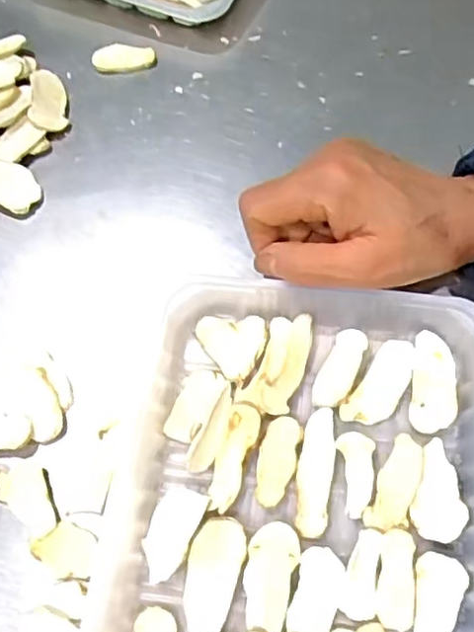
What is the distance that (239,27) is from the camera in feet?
1.310

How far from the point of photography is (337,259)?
0.281 meters

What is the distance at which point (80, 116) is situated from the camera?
0.381 metres

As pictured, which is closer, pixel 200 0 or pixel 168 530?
pixel 168 530

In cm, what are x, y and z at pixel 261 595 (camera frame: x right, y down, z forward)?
(1.1, 11.4, 25.9)

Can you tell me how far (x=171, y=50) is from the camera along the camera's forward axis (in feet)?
1.318

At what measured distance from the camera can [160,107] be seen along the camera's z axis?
383mm

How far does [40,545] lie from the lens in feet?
0.925

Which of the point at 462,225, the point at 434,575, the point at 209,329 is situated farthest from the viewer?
the point at 209,329

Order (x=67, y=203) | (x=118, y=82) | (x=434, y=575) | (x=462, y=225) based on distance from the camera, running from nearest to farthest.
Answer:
1. (x=434, y=575)
2. (x=462, y=225)
3. (x=67, y=203)
4. (x=118, y=82)

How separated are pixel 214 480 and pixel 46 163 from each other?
21.2 cm

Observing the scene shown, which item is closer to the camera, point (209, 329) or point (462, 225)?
point (462, 225)

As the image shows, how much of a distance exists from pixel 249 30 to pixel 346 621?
348 mm

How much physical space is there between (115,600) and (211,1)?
0.348m

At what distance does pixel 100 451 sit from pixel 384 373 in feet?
0.454

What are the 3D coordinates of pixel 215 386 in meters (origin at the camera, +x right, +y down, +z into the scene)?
(-0.009, 0.033, 0.296)

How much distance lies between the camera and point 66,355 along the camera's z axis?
32.0cm

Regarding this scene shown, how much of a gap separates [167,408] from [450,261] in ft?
0.495

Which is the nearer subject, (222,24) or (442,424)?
(442,424)

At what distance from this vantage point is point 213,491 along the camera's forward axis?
0.279 metres

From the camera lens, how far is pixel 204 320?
317mm

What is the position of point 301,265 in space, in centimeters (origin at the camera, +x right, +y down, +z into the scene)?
(3.1, -2.4, 28.7)

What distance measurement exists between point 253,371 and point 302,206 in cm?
8.3
